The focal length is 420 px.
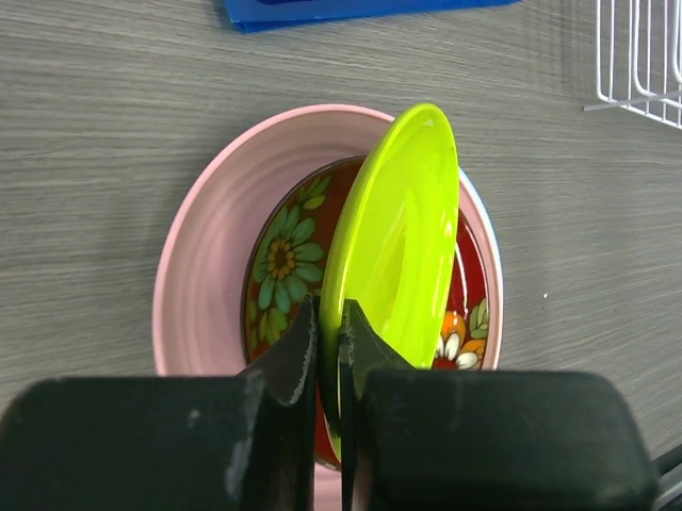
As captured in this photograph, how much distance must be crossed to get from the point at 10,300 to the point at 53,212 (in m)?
0.04

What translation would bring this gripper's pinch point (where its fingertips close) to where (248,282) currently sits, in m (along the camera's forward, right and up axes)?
(0.022, -0.035, 0.008)

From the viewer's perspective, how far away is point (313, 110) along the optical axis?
0.20m

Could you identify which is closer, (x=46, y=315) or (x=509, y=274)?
(x=46, y=315)

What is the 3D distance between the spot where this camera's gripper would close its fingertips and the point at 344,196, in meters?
0.08

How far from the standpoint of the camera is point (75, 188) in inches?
6.93

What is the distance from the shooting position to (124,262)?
184 mm

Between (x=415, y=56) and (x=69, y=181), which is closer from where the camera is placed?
(x=69, y=181)

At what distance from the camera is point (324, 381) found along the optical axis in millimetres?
114

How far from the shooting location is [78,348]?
6.88 inches

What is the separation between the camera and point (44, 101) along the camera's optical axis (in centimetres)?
17.1

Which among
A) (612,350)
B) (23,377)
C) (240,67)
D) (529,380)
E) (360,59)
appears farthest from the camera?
(612,350)

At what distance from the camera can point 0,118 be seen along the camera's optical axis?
16.5 cm

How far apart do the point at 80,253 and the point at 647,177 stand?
0.47 metres

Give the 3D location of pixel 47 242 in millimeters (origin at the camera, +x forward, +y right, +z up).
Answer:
(171, -122, 6)

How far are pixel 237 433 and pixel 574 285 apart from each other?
0.37 m

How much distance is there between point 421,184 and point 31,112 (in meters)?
0.17

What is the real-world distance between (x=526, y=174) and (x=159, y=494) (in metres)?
0.34

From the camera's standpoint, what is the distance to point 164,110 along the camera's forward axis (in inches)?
7.64

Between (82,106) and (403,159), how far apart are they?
140 millimetres

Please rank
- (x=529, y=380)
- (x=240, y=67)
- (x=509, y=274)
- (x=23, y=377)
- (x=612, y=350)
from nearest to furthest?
(x=529, y=380) → (x=23, y=377) → (x=240, y=67) → (x=509, y=274) → (x=612, y=350)

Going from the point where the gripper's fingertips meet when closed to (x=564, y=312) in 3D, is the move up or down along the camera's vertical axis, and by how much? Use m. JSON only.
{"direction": "down", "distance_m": 0.026}

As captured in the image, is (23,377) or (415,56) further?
(415,56)

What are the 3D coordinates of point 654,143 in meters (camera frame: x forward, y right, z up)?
(0.413, 0.312, 0.115)

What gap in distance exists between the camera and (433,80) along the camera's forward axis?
0.900ft

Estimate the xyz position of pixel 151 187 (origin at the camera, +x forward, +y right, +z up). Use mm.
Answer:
(191, -87, 32)

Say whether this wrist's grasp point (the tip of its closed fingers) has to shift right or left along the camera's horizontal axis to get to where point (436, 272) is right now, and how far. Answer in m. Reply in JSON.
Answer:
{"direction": "right", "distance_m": 0.054}
